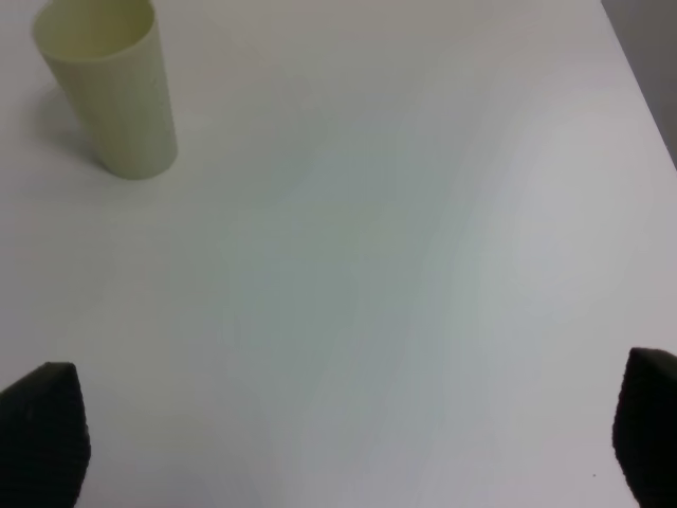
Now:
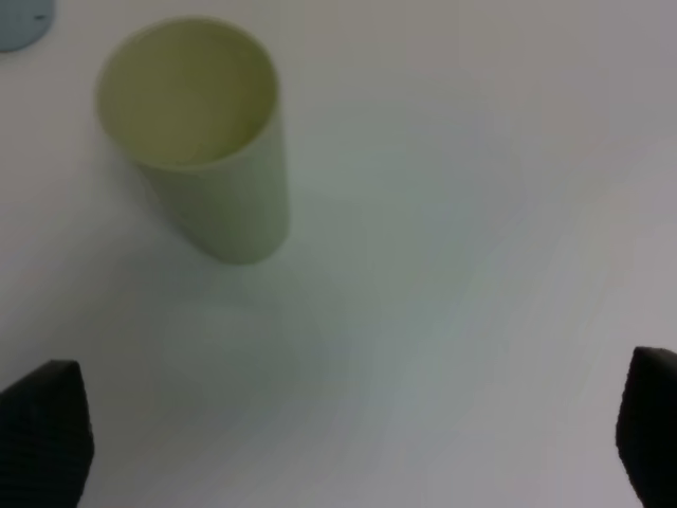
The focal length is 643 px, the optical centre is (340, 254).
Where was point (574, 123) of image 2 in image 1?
[373, 73]
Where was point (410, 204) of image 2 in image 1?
[265, 130]
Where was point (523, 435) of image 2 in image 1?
[358, 249]
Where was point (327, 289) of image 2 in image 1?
[210, 185]
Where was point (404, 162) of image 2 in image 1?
[257, 106]
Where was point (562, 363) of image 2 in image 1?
[380, 207]
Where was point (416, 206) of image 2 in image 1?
[269, 131]
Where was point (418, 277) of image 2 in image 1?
[276, 171]
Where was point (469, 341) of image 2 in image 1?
[316, 203]
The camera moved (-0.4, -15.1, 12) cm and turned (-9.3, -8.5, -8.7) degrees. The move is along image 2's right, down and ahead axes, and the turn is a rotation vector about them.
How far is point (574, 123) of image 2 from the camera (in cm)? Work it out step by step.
Same point in image 1: (373, 73)
Lens distortion: small
Corrected for the turn = (373, 73) rotated by (9.3, 8.5, 8.7) degrees = (513, -36)
Parallax in y = -36 - 123 = -159 px
Pixels from centre = -36 - 254 = -290 px
Depth = (focal length * move down - pixels from centre * move ahead) / parallax = (643 * (-15.1) - (-290) * 12) / (-159) = (-9709.3 - (-3480)) / (-159) = -6229.3 / (-159) = 39.2 cm
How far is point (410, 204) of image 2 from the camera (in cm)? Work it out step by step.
Same point in image 1: (265, 130)
Lens distortion: small
Corrected for the turn = (265, 130) rotated by (9.3, 8.5, 8.7) degrees = (388, 15)
Parallax in y = 15 - 204 = -189 px
Pixels from centre = 15 - 254 = -239 px
Depth = (focal length * move down - pixels from centre * move ahead) / parallax = (643 * (-15.1) - (-239) * 12) / (-189) = (-9709.3 - (-2868)) / (-189) = -6841.3 / (-189) = 36.2 cm
